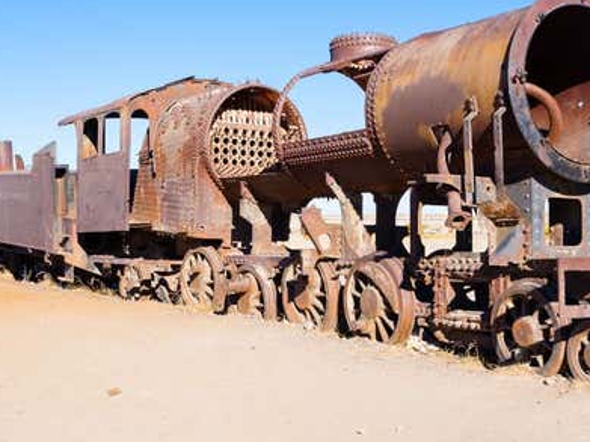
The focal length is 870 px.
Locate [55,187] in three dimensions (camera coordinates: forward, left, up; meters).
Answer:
(14.28, 4.00, 0.55)

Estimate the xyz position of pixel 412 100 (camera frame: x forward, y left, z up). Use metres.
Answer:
(8.22, -1.09, 1.13)

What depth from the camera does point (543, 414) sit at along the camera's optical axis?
6.24 metres

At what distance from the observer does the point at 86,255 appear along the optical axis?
45.9 feet

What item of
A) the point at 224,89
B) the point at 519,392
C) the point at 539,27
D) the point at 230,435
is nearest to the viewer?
the point at 230,435

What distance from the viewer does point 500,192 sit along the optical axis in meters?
7.65

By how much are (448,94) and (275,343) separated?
2956 millimetres

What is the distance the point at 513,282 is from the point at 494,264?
23 cm

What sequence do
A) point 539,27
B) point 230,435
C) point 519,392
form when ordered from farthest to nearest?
1. point 539,27
2. point 519,392
3. point 230,435

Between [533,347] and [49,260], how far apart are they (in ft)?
32.2

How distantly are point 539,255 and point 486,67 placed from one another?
1651mm

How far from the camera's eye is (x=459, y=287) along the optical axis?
904cm

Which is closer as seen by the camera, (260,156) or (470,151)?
(470,151)

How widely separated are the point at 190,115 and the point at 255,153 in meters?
1.13

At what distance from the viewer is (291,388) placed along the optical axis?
6.84 metres

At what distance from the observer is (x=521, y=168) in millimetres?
7690

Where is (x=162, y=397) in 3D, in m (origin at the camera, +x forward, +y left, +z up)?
(6.45, 0.98, -1.30)

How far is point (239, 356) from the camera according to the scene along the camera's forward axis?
26.3 ft

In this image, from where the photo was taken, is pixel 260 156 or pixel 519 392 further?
pixel 260 156

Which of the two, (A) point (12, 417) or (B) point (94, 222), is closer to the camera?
(A) point (12, 417)

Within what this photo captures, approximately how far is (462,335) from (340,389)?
201 centimetres

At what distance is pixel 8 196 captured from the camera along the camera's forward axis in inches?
656

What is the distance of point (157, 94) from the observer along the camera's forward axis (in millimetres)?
12827
